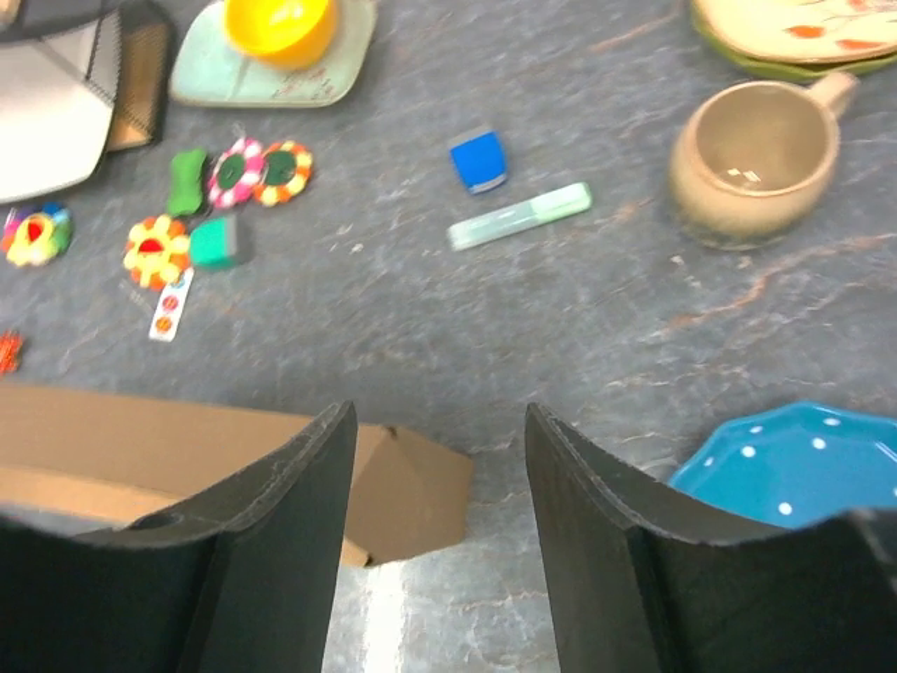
### Which half of the photo could you skip when looking for the part of the box at (104, 470), right or left?
right

### To put the box at (104, 470) at the image centre by sliding the object itself, should it move right or left?
right

